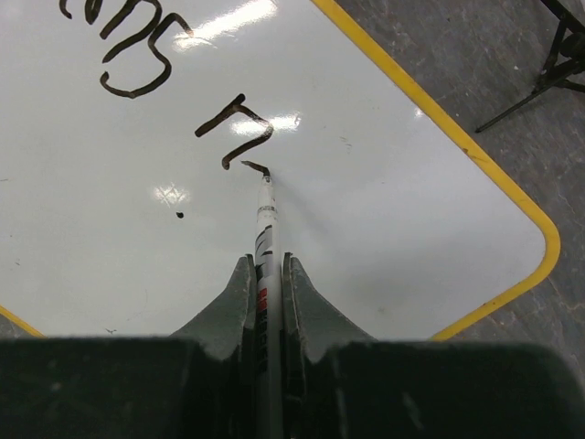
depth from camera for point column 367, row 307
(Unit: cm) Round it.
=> 21
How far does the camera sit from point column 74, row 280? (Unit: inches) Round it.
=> 9
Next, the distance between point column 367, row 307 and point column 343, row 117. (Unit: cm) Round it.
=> 10
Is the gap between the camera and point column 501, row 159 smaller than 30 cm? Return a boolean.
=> false
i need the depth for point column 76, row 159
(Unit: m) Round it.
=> 0.20
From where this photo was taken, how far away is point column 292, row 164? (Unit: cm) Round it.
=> 18
